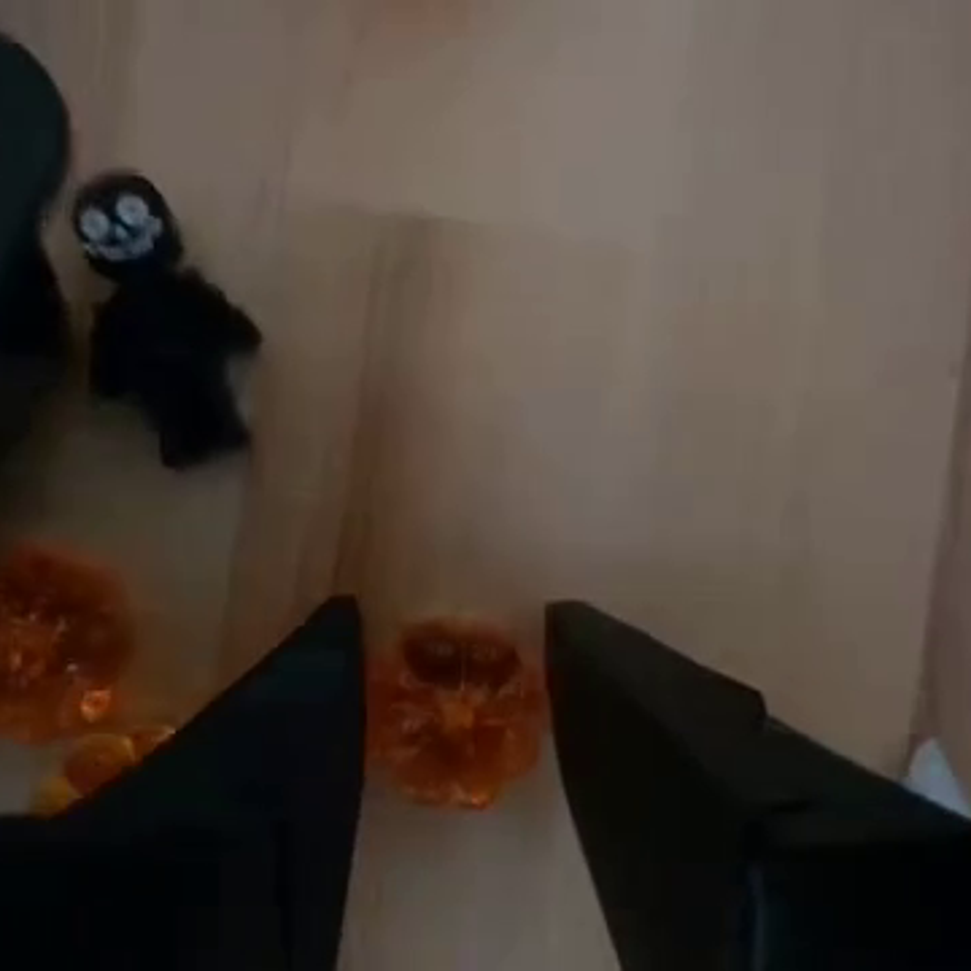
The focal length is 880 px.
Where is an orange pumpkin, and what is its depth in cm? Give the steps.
Location: (454, 716)
Endpoints: (457, 619), (457, 807)
Size in pixels = 807 − 619 = 188 px
Actual size ≈ 2.4 cm
Distance = focal length × actual size ÷ size in pixels = 880 × 2.4 ÷ 188 = 11.2 cm
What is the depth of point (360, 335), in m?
0.113
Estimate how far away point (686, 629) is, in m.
0.115
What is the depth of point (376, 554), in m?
0.113
